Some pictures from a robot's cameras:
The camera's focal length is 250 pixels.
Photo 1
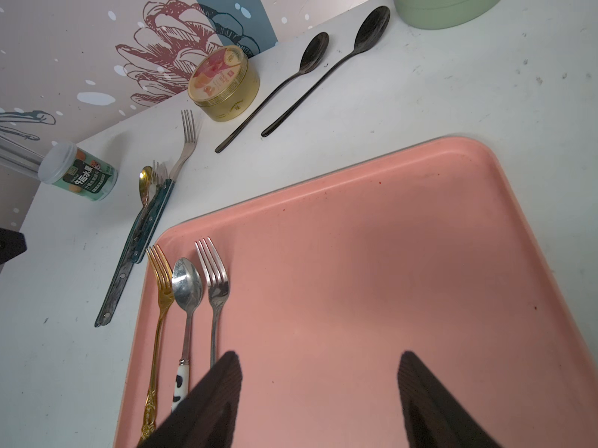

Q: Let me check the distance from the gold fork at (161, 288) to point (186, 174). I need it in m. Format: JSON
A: {"answer_m": 0.155}
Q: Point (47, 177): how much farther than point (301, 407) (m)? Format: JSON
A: {"answer_m": 0.199}
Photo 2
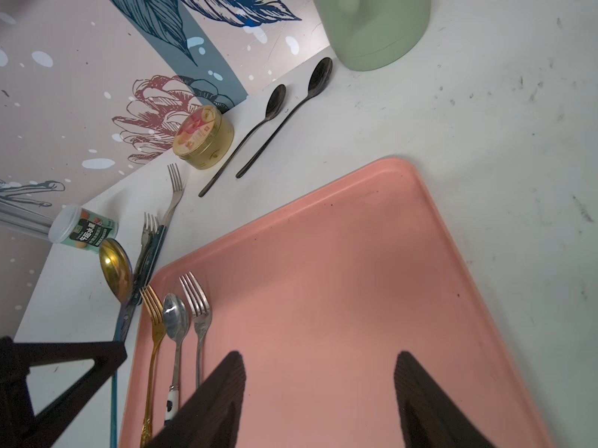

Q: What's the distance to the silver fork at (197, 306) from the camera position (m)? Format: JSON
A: {"answer_m": 0.315}
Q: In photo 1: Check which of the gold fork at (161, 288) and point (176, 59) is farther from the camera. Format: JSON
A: {"answer": "point (176, 59)"}
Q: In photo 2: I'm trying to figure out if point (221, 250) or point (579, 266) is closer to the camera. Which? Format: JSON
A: {"answer": "point (579, 266)"}
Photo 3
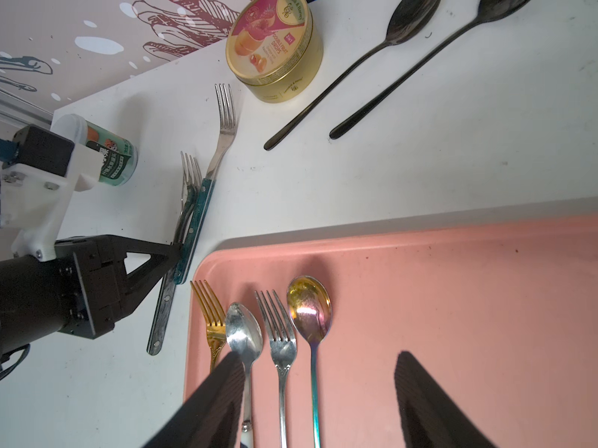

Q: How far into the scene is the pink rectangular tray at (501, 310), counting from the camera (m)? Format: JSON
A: {"answer_m": 0.164}
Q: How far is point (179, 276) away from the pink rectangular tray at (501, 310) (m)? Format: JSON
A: {"answer_m": 0.301}
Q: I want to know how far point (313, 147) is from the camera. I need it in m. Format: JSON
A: {"answer_m": 0.255}
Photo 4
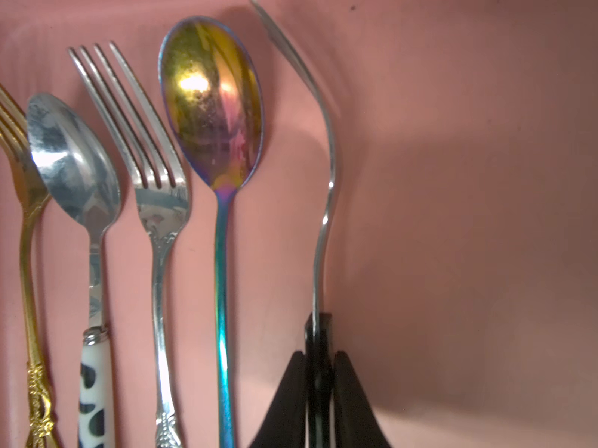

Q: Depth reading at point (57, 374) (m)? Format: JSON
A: {"answer_m": 0.141}
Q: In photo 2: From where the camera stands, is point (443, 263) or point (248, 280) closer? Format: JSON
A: {"answer": "point (443, 263)"}
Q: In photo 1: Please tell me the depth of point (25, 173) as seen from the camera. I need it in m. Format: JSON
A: {"answer_m": 0.615}
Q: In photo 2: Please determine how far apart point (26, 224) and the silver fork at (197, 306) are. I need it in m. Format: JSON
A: {"answer_m": 0.643}
